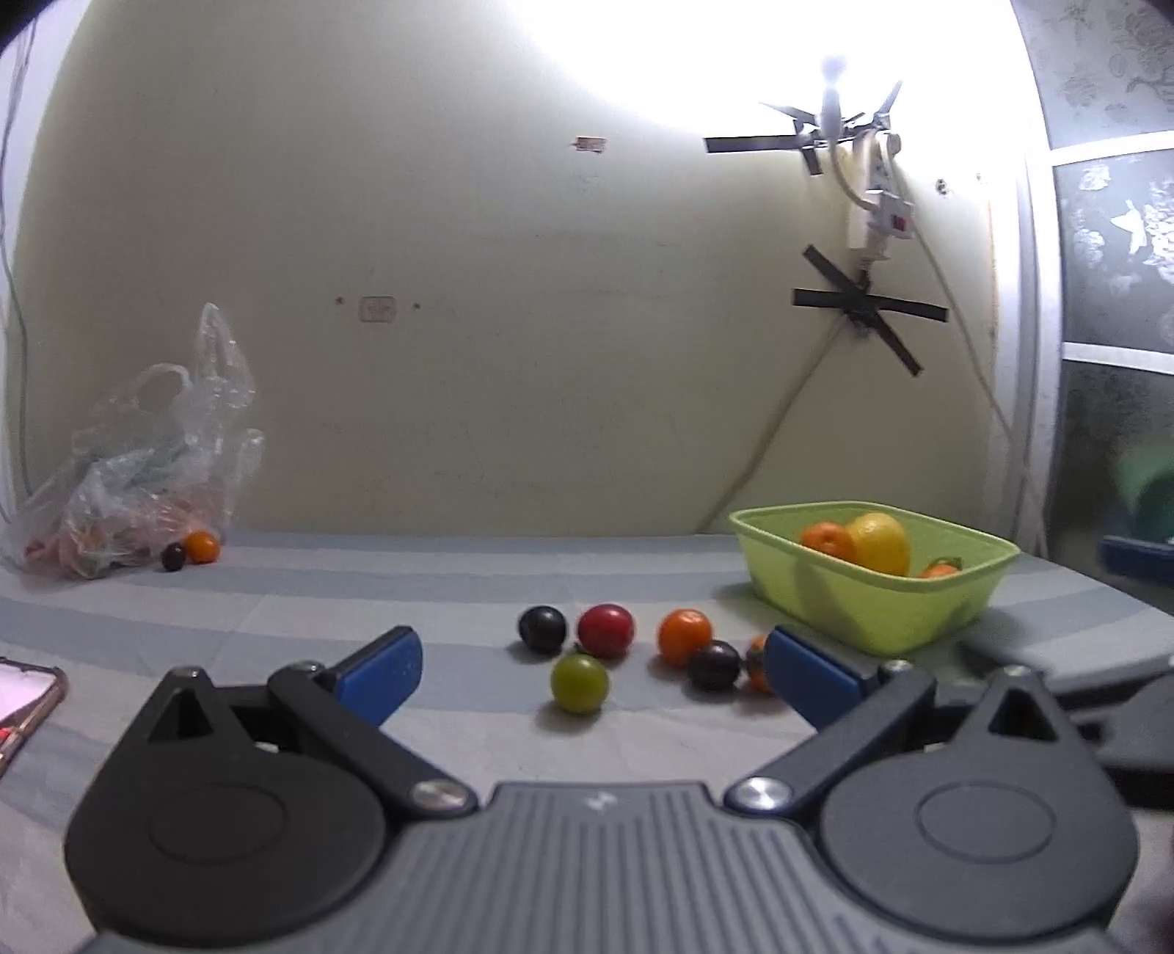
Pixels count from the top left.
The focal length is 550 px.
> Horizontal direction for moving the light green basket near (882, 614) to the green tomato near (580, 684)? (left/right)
Left.
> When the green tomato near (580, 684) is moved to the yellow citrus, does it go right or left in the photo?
Right.
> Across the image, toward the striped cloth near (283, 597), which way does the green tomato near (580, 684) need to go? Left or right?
Left.
